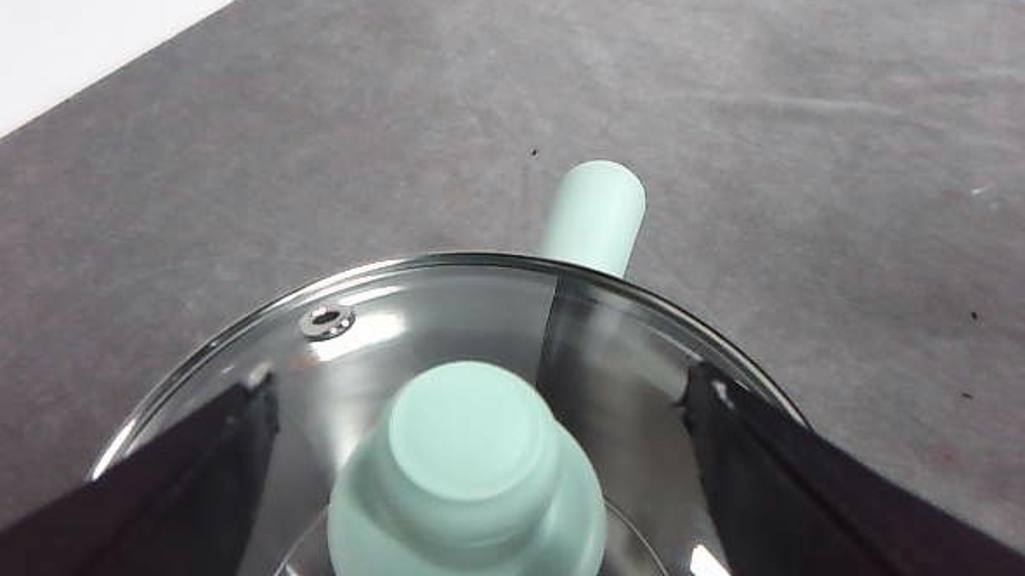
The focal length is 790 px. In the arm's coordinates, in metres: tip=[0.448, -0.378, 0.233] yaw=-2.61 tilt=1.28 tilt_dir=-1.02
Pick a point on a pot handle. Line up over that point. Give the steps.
Pot handle: pixel (599, 205)
Spot straight below the gripper: (492, 420)
Gap right in the image ≈ 0.034 m
Gap up in the image ≈ 0.129 m
Image right, in the arm's axes = (cos(yaw), sin(yaw)) = (cos(-2.61), sin(-2.61)) = (-0.862, -0.507)
Image up, in the arm's axes = (-sin(yaw), cos(yaw)) = (0.507, -0.862)
Move = gap right · image right + gap up · image up = 0.034 · (-0.862, -0.507) + 0.129 · (0.507, -0.862) = (0.036, -0.128) m
Goal = tip + move = (0.448, -0.378) + (0.036, -0.128) = (0.484, -0.506) m
Length of the move = √(0.036² + (-0.128)²) = 0.133 m
Lined up to begin with (within 0.02 m)? 0.133 ≥ 0.02, so no
